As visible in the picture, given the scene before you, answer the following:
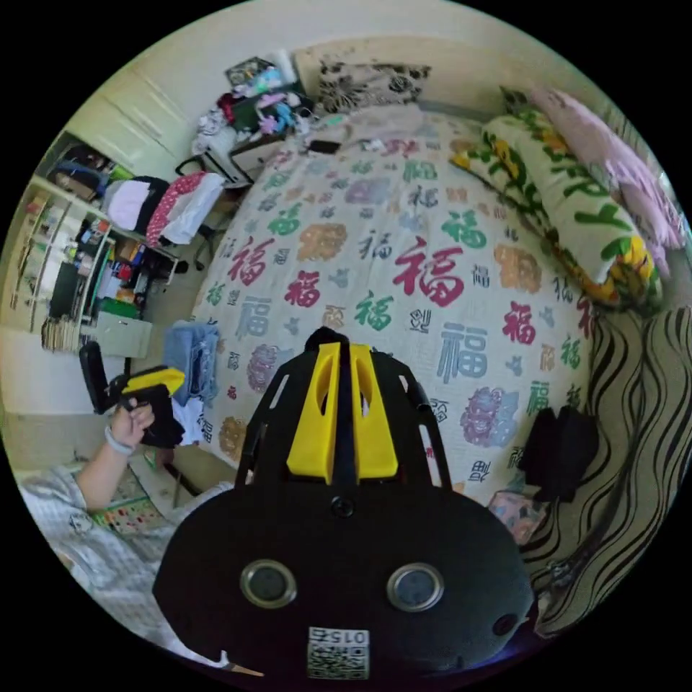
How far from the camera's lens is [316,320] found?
24.29 inches

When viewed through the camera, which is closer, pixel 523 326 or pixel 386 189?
pixel 523 326

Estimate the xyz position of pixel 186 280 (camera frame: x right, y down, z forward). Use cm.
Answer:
(-152.9, -68.0, 152.9)

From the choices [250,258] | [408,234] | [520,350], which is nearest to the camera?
[520,350]

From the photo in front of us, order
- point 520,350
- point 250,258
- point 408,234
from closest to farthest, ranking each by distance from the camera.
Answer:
point 520,350
point 408,234
point 250,258

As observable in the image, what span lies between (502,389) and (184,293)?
90.30 inches

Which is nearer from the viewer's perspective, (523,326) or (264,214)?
(523,326)

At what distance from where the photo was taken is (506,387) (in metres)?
0.461

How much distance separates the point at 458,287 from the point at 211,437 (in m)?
1.029

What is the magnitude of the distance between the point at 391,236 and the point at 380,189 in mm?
256

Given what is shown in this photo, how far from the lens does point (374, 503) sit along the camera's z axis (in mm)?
46

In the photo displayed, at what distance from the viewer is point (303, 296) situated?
641mm

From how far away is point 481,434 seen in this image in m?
0.462

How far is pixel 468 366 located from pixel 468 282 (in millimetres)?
248

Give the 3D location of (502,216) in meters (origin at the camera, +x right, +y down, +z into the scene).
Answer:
(0.582, -0.494, 0.512)

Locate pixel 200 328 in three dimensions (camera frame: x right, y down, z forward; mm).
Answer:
(-550, -85, 652)

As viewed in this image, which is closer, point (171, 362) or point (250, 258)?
point (171, 362)

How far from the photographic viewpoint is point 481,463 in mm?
451

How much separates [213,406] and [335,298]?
0.625m

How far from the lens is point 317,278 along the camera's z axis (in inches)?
25.12

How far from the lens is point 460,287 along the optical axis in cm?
52.5

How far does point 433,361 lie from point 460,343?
9.4 cm

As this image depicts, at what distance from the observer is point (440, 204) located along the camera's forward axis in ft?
1.873
